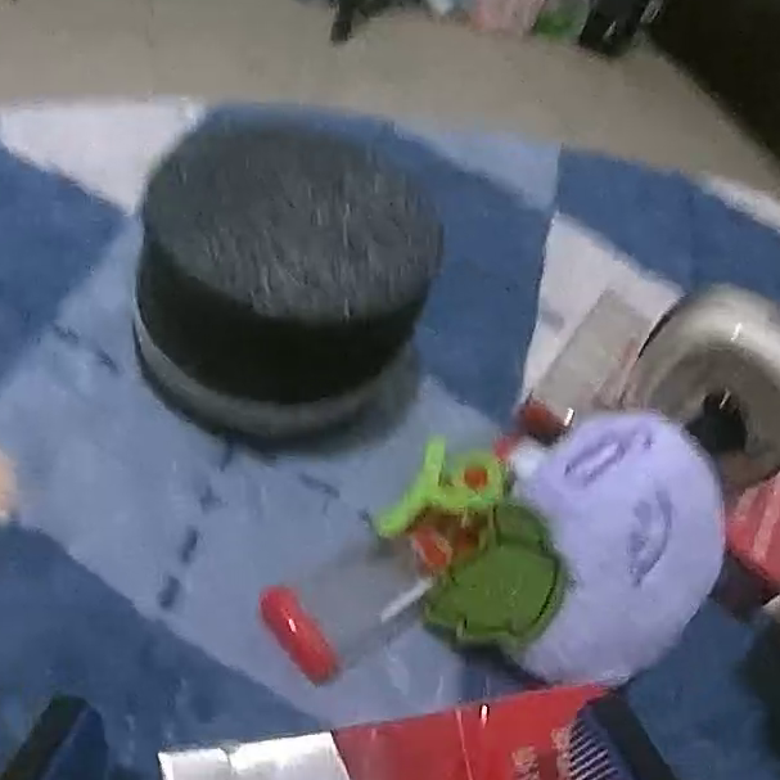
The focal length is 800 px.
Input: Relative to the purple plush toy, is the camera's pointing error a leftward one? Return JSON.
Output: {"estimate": "yes"}
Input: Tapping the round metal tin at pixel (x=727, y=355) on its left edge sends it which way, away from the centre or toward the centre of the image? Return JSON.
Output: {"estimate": "away from the centre"}
